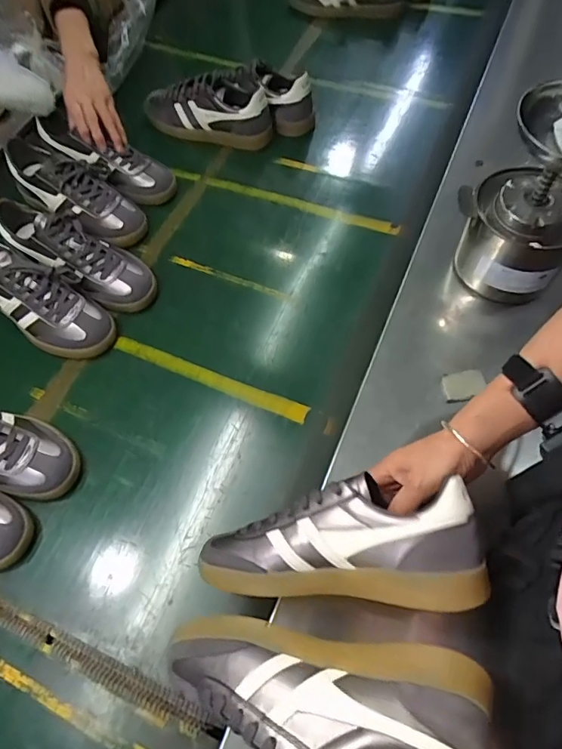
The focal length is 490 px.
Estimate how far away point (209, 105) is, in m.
0.857
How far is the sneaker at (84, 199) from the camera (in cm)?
79.3
